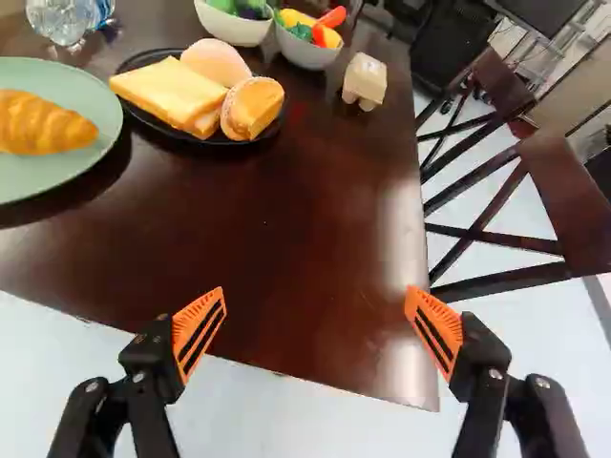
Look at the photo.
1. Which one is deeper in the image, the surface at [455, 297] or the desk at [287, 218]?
The surface at [455, 297].
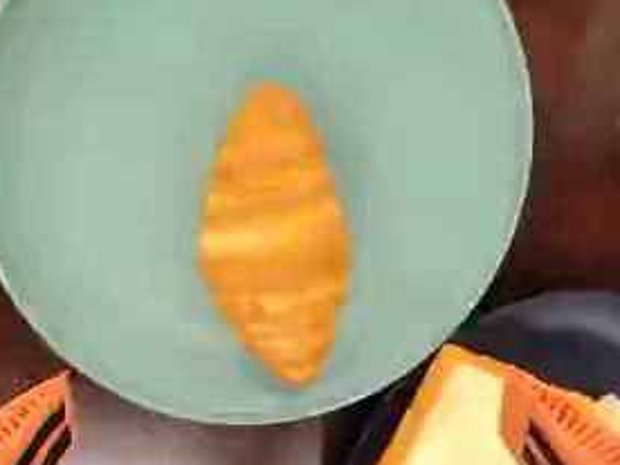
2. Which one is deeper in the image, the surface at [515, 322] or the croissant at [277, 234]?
The surface at [515, 322].
